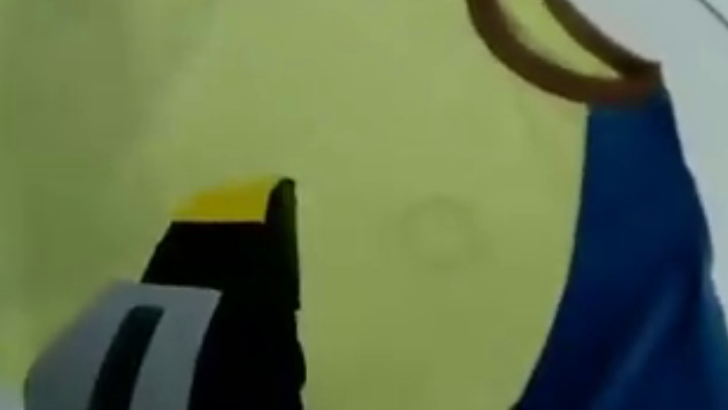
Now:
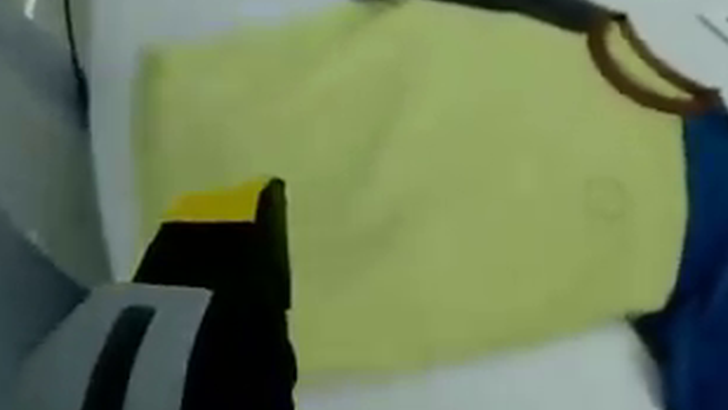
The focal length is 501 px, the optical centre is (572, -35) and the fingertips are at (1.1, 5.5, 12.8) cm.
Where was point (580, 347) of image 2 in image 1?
out of view
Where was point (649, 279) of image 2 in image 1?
[489, 377]
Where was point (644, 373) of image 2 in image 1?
out of view
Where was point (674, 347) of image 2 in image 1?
out of view
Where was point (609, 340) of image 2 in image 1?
out of view
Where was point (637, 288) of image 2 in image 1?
[467, 390]
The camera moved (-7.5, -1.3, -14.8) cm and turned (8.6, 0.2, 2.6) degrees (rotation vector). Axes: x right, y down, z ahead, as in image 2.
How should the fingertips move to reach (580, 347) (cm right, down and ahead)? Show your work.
Match in image 1: out of view, so can't triangulate
Depth by eye ~ 22.3 cm
Right of the camera ~ 0.5 cm
Down from the camera ~ 21.7 cm
Offset = (right, down, depth) - fingertips = (0.5, 21.7, 22.3) - (1.1, 5.5, 12.8) = (-0.6, 16.2, 9.5) cm
Would the fingertips close on that exact spot? no
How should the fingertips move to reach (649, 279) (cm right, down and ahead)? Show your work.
Match in image 1: (489, 377)
Lens distortion: too large to triangulate
Depth by eye ~ 26.6 cm
Right of the camera ~ 4.8 cm
Down from the camera ~ 19.7 cm
Offset = (right, down, depth) - fingertips = (4.8, 19.7, 26.6) - (1.1, 5.5, 12.8) = (3.7, 14.2, 13.8) cm
Would the fingertips close on that exact spot? no
